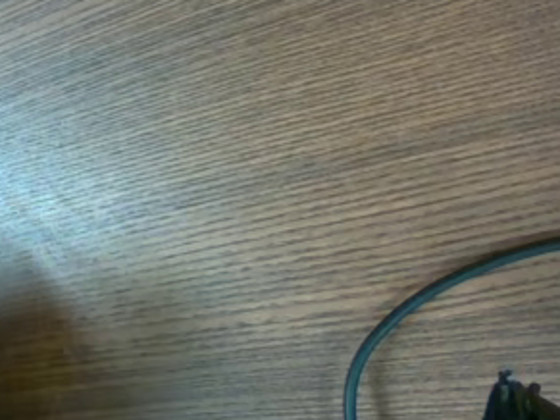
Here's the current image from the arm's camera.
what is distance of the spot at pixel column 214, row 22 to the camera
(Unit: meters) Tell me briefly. Approximately 0.220 meters.
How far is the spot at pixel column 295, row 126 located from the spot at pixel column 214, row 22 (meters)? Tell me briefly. Best guess: 0.048 meters.
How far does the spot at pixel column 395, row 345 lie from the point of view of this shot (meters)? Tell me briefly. That's 0.210 meters.
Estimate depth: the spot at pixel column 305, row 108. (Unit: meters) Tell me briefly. I'd estimate 0.214 meters.
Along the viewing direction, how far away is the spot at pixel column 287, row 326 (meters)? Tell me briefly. Roughly 0.218 meters from the viewpoint.
